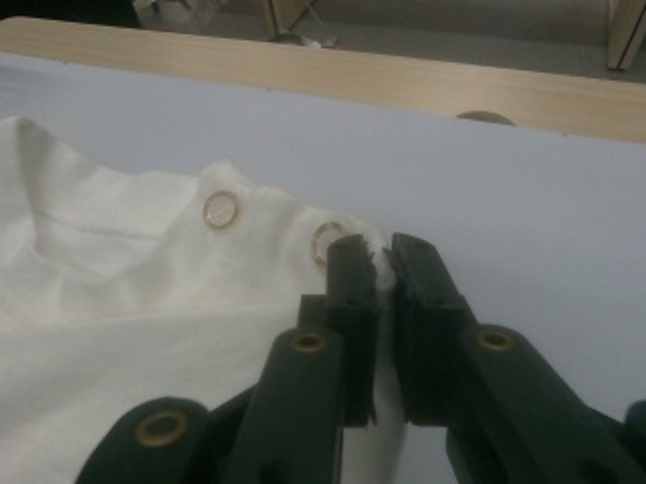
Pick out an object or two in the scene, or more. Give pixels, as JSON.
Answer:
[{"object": "snap", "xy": [221, 210]}]

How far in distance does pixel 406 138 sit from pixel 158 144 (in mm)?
166

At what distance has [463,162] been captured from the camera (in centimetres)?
25.6

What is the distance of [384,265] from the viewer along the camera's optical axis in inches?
3.89

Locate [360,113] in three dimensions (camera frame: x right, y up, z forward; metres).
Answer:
(0.026, 0.086, 0.295)

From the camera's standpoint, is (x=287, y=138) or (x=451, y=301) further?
(x=287, y=138)

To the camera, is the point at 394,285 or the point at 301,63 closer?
the point at 394,285

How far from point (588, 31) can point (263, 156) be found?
5.793 feet

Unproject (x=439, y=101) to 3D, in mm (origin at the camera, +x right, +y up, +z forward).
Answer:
(88, 106, 326)

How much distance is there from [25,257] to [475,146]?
0.234 m

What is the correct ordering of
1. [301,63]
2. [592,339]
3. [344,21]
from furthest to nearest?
[344,21] → [301,63] → [592,339]

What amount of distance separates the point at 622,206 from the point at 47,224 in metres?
0.268

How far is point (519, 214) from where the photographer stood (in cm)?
22.7

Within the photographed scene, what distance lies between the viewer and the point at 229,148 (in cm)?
28.9

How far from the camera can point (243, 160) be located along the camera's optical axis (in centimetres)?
27.9

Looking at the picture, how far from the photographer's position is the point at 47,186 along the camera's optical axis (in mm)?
173

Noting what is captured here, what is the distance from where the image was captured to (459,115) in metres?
0.314

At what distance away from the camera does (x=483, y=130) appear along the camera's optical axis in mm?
271
